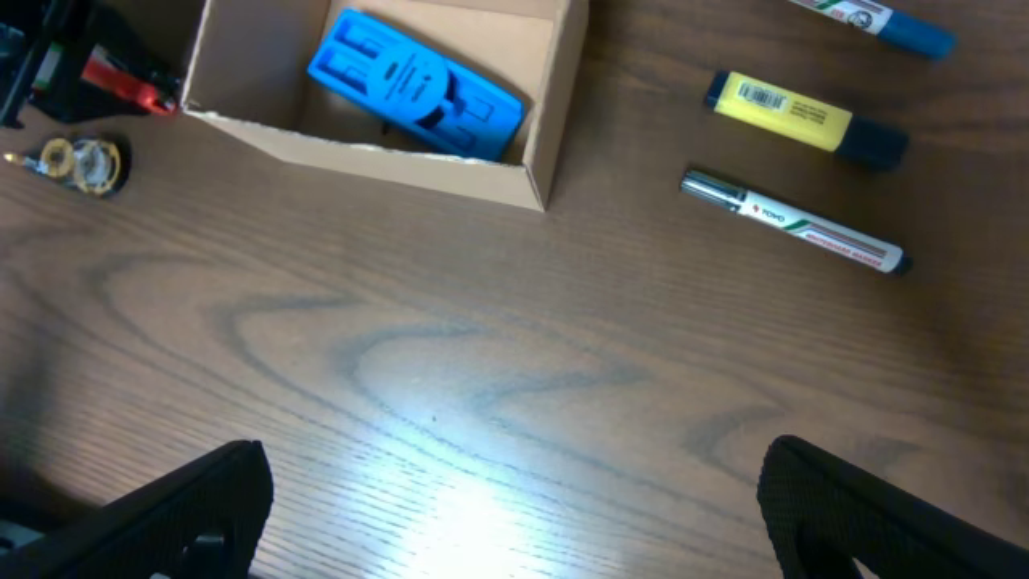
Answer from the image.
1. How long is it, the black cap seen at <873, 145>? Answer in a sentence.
The real-world length of the black cap seen at <873, 145> comes to approximately 3.3 cm.
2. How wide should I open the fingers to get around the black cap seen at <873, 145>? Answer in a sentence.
The breadth of the black cap seen at <873, 145> is about 2.3 cm.
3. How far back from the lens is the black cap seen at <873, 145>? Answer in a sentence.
From where the picture was taken, the black cap seen at <873, 145> is about 30.1 cm away.
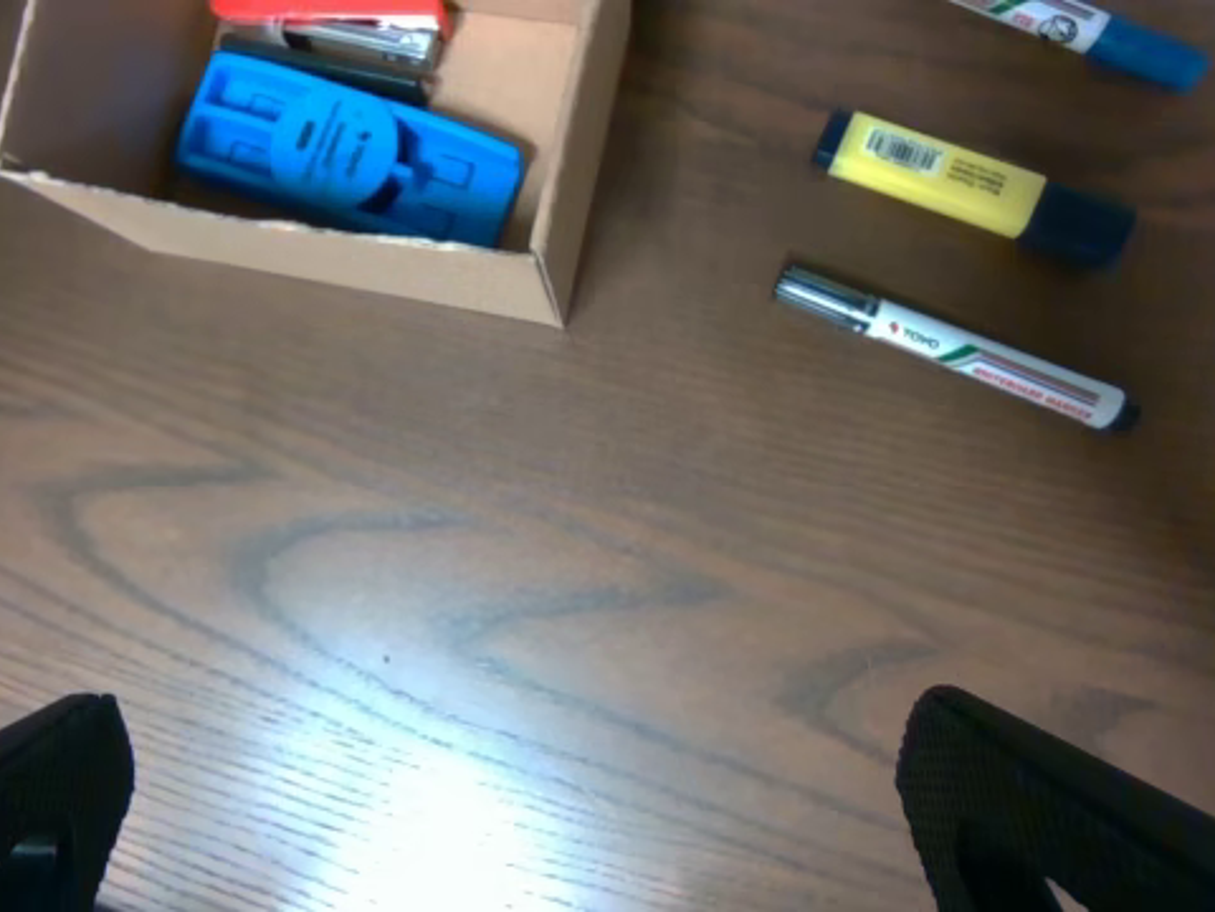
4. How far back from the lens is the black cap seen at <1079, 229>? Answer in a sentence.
From where the picture was taken, the black cap seen at <1079, 229> is about 30.1 cm away.
